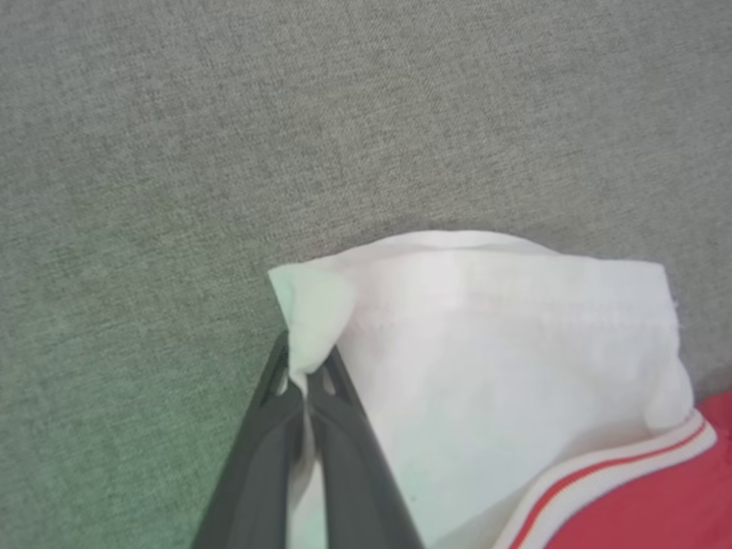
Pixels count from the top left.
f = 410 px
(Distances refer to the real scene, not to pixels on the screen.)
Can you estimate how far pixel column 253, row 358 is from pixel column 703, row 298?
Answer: 183 millimetres
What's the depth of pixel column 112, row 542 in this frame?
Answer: 118 millimetres
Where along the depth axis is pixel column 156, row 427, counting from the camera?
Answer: 120 millimetres
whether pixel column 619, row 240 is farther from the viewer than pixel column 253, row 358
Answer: Yep
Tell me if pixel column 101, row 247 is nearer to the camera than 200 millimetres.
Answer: Yep
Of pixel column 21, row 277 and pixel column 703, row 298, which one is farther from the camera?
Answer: Pixel column 703, row 298
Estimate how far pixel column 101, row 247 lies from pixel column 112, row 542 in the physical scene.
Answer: 93 millimetres
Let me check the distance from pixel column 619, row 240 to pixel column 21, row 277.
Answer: 207 millimetres
